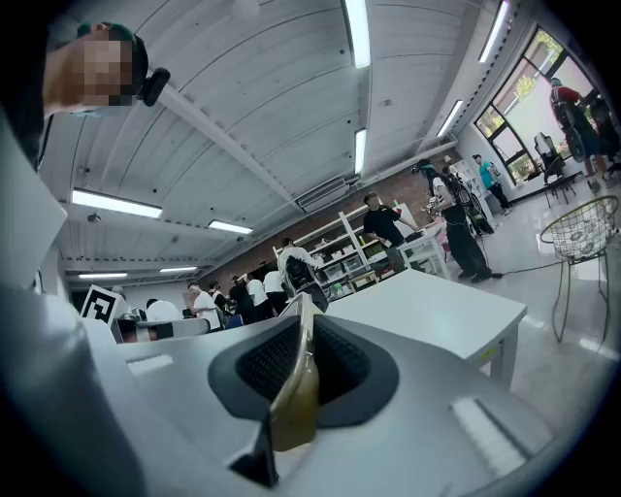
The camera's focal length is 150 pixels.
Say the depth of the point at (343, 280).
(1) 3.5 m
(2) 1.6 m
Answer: (1)
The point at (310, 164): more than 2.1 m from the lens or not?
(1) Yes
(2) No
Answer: (1)
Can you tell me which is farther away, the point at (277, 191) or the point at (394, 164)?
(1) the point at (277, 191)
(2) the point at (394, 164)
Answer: (2)
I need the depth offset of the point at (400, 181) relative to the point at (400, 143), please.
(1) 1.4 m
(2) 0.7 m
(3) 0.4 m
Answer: (2)
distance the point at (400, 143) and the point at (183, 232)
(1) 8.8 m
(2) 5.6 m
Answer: (2)
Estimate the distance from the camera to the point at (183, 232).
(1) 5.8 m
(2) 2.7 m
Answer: (2)
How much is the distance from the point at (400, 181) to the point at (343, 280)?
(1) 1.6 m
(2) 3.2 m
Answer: (2)
